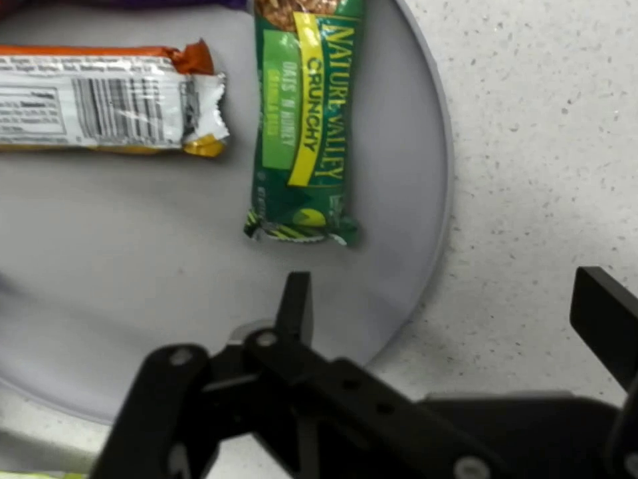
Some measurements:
Q: depth check: the point at (147, 44) beyond the point at (401, 387)? Answer yes or no.
A: no
Q: The point at (89, 69) and the point at (86, 402): which is further from the camera?
A: point at (86, 402)
Q: Estimate the depth separation of the point at (529, 388) relative to the point at (601, 149). (Unit: mm) Leave out the unit.
A: 53
